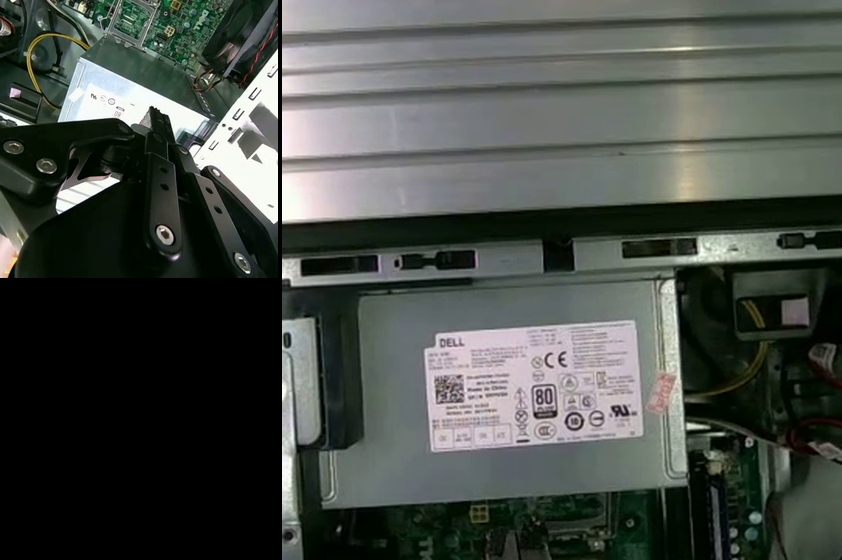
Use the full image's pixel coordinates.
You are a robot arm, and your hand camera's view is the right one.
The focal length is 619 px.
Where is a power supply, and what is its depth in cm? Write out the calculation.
Pixel: (511, 399)
Edge pixels: (364, 399), (676, 380)
Apparent size = sqrt((676 - 364)^2 + (399 - 380)^2) = 313 px
Real size: about 11.4 cm
Depth = focal length * real size / apparent size = 619 * 11.4 / 313 = 22.5 cm
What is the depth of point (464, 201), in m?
0.387
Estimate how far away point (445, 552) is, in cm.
36.1
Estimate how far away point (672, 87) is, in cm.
39.2
